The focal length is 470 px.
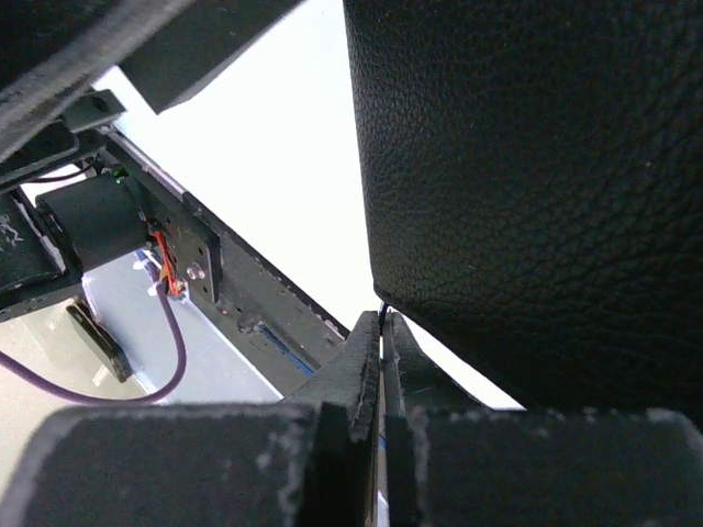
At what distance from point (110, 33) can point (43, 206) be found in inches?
12.20

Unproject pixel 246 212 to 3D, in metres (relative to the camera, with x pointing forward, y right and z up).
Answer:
(0.286, -0.062, 0.030)

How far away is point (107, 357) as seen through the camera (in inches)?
30.87

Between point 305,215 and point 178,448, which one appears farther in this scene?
point 305,215

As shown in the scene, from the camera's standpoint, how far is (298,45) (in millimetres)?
193

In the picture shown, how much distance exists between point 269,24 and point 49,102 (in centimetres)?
7.8

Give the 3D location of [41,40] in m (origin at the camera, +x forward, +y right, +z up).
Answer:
(0.081, -0.051, 0.037)

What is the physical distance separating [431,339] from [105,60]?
0.169 m

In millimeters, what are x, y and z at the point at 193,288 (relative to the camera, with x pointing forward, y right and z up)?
(396, -128, -20)

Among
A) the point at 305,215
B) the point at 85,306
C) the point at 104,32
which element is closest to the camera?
the point at 104,32

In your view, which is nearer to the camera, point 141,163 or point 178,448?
point 178,448

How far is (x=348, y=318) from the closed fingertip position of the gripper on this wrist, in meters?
0.113

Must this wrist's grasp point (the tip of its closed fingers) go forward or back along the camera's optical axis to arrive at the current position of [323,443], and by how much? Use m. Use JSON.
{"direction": "back", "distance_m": 0.114}

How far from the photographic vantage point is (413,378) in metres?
0.089

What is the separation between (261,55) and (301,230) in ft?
0.282

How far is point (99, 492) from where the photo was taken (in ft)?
0.105

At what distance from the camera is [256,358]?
37.1 centimetres

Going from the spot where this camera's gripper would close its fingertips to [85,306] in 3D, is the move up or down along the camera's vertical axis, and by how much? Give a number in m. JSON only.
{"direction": "down", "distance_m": 0.056}

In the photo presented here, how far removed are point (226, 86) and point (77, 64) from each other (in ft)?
0.559

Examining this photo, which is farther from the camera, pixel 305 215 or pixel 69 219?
pixel 69 219

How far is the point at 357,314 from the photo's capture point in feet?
0.826

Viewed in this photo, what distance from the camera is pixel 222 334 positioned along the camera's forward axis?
0.408m

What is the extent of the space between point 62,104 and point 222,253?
0.800 ft

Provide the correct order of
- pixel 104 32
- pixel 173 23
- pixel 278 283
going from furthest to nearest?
pixel 278 283, pixel 173 23, pixel 104 32

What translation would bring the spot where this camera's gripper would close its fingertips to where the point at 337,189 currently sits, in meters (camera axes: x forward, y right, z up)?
(0.067, -0.016, 0.051)

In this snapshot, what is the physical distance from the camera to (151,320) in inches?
22.32

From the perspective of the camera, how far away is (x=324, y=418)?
0.121 feet
